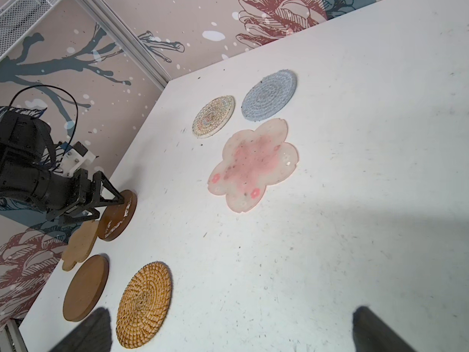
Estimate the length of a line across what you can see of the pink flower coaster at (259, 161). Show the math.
Real span ≈ 14.1 cm
Edges: (216, 194), (287, 132)
Span in the image = √((287 - 216)² + (194 - 132)²) = 94 px
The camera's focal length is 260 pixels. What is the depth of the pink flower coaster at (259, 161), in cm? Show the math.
Distance from the camera = focal length × real span / span in the image = 260 × 14.1 / 94 = 39.0 cm
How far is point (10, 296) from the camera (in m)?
0.60
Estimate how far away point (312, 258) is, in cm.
26.5
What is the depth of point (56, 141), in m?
0.66
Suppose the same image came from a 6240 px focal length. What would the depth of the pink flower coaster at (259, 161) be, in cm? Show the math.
Distance from the camera = focal length × real span / span in the image = 6240 × 14.1 / 94 = 936.0 cm
